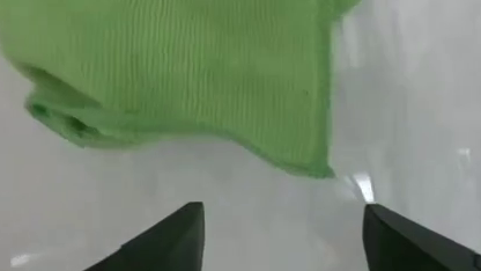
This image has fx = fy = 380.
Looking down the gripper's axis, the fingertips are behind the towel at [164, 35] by six centimetres.
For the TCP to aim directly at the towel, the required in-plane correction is five centimetres to the left and five centimetres up.
